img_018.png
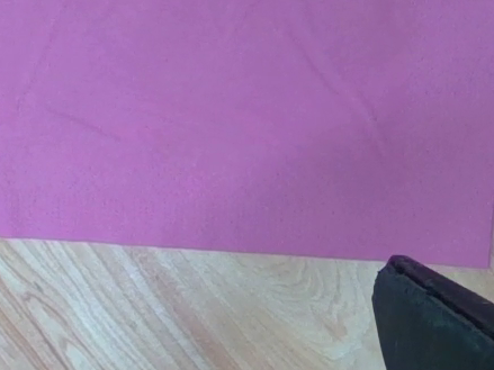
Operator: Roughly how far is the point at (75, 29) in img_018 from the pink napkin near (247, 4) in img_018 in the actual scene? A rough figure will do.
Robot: I'd say 64 millimetres.
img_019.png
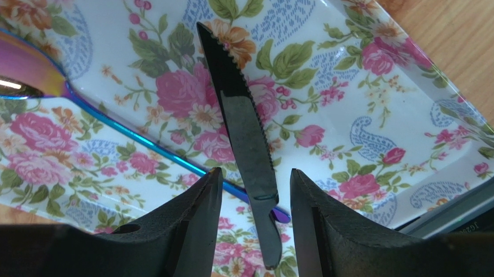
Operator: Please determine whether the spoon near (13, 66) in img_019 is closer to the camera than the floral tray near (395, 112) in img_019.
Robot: Yes.
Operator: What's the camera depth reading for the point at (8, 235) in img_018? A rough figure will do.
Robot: That's 286 millimetres.
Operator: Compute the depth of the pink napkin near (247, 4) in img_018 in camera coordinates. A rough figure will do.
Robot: The camera is 262 millimetres from the pink napkin near (247, 4) in img_018.
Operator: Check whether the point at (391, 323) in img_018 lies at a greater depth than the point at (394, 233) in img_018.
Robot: No.
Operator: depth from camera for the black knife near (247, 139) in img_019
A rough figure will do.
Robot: It's roughly 144 millimetres from the lens.
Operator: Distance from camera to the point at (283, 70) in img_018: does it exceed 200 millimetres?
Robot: Yes.
